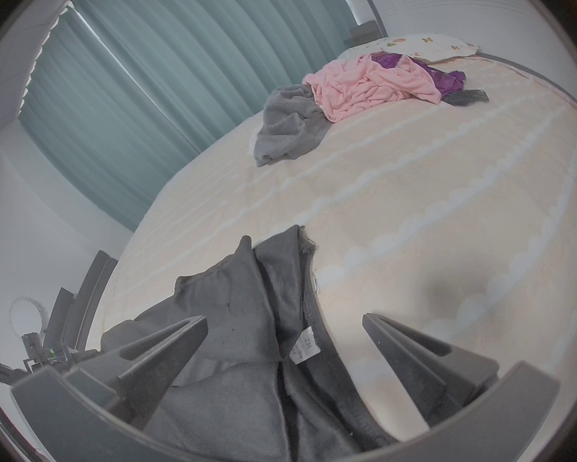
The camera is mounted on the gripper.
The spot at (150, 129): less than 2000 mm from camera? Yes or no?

yes

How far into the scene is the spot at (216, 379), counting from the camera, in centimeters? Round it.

About 11 cm.

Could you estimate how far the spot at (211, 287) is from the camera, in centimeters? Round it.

19 cm or so.

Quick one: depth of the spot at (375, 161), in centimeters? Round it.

It's about 19 cm away.

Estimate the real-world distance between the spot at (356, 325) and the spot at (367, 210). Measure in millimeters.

~102 mm

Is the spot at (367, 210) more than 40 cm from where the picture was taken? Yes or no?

no

